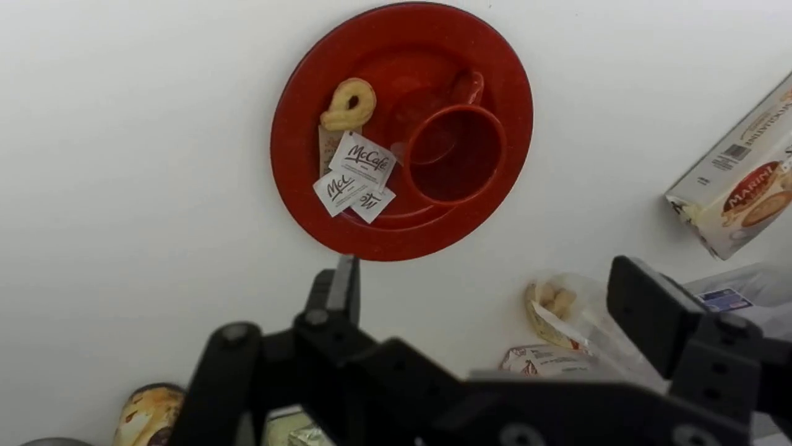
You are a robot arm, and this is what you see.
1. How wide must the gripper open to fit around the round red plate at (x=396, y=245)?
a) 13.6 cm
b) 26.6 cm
b) 26.6 cm
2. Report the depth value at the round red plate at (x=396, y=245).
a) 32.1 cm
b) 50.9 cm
b) 50.9 cm
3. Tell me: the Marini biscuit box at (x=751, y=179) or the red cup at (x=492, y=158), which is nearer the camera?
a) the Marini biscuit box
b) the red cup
b) the red cup
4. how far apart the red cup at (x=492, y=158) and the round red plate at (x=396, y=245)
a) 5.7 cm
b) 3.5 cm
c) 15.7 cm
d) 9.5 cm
c) 15.7 cm
